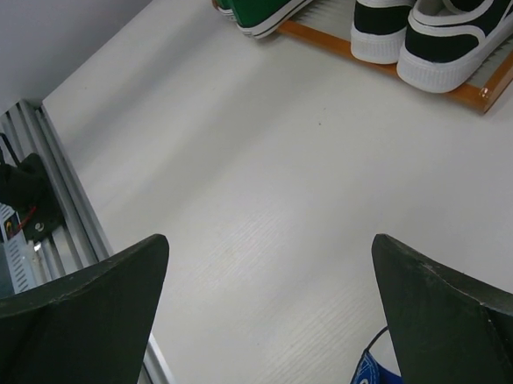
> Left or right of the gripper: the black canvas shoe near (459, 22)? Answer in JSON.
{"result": "right"}
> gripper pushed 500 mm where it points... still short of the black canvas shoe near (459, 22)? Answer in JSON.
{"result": false}
